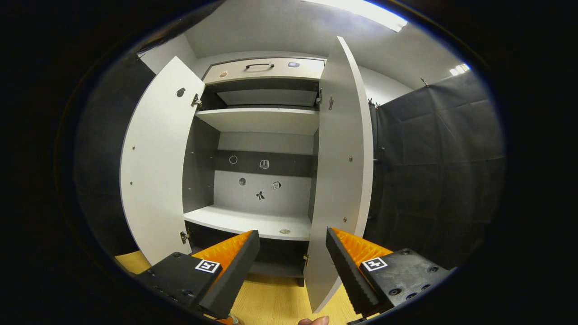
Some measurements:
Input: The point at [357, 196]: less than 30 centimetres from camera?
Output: yep
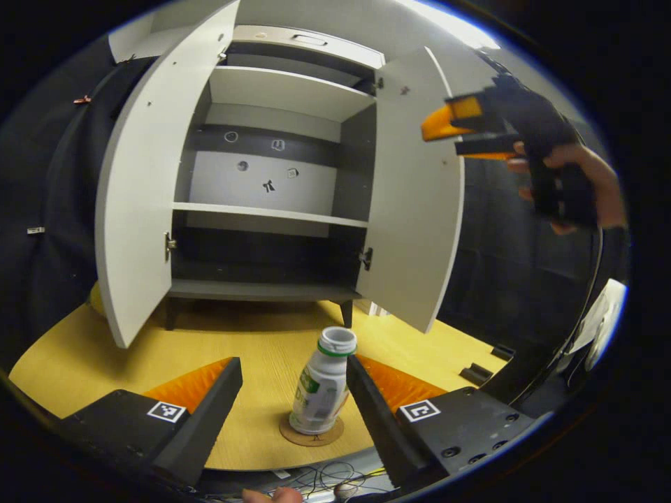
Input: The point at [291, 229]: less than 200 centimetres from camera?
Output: yep
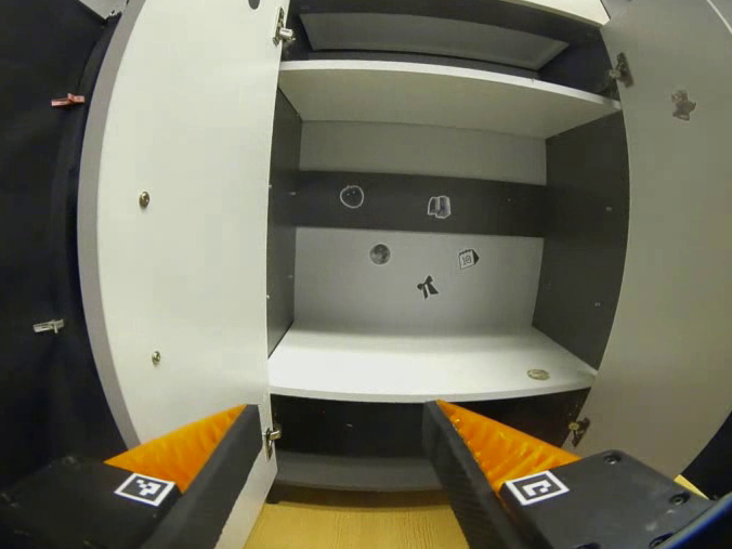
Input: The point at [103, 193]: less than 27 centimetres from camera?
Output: yep
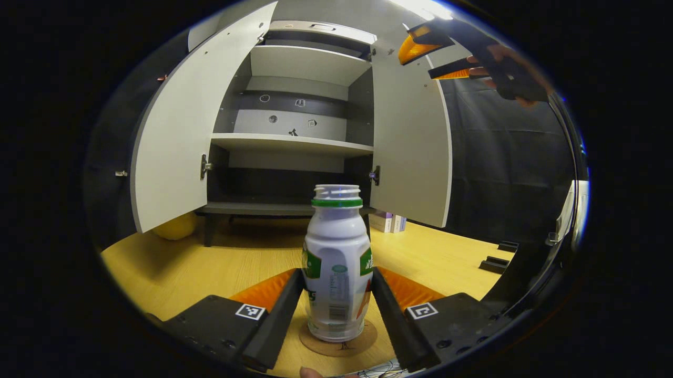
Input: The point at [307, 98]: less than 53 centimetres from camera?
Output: nope
